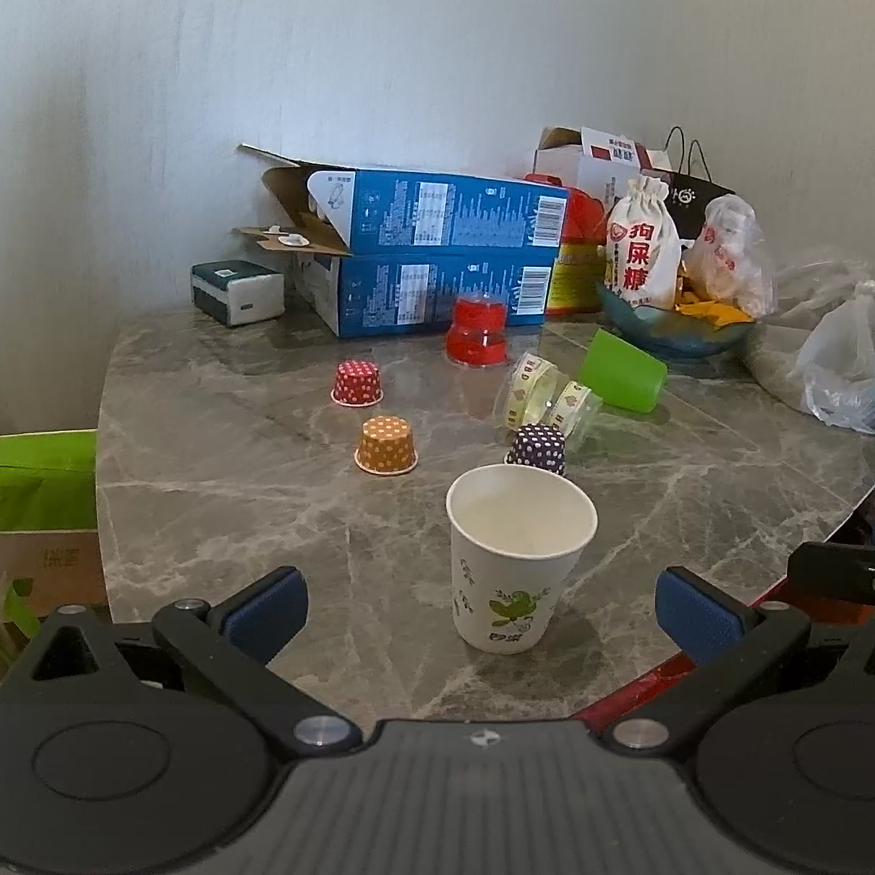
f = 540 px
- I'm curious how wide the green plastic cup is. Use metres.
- Close to 0.087 m.
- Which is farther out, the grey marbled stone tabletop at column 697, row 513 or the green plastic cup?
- It's the green plastic cup.
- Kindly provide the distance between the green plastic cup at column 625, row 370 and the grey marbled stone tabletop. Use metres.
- Straight line: 0.177 m.
